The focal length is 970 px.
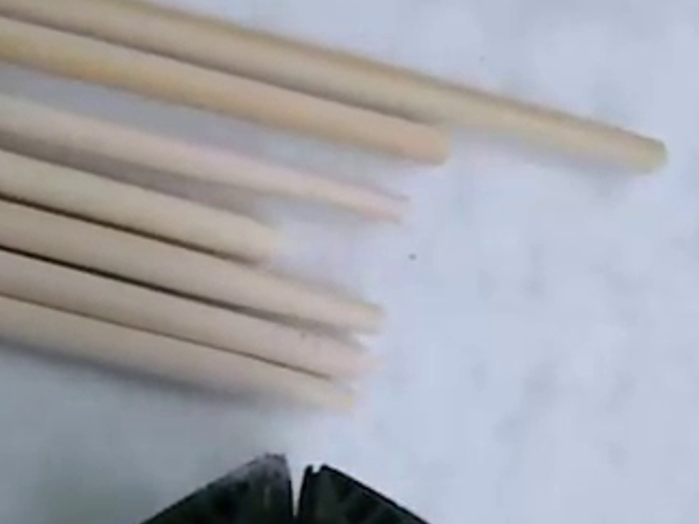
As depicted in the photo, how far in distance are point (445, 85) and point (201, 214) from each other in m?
0.043

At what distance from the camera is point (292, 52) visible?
146mm

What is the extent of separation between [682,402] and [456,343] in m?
0.041

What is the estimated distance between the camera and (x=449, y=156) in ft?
0.503

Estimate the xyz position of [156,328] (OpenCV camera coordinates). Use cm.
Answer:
(-2.7, 0.9, 13.6)

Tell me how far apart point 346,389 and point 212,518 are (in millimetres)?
34

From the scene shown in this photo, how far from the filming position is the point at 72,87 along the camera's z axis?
0.456 feet

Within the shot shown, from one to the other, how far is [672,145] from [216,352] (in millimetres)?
84

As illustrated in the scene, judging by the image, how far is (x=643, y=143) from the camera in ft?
0.530

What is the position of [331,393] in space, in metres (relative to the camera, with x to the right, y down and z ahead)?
(-0.003, 0.019, 0.143)

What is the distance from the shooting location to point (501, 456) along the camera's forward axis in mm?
151

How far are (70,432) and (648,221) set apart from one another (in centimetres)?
9.8

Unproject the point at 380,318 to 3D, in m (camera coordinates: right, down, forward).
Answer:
(0.005, 0.008, 0.146)

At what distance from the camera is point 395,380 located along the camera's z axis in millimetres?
147

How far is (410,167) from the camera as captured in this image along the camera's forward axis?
0.497 feet

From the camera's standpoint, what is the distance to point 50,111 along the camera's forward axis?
0.445 ft

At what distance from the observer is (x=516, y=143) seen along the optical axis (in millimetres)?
157
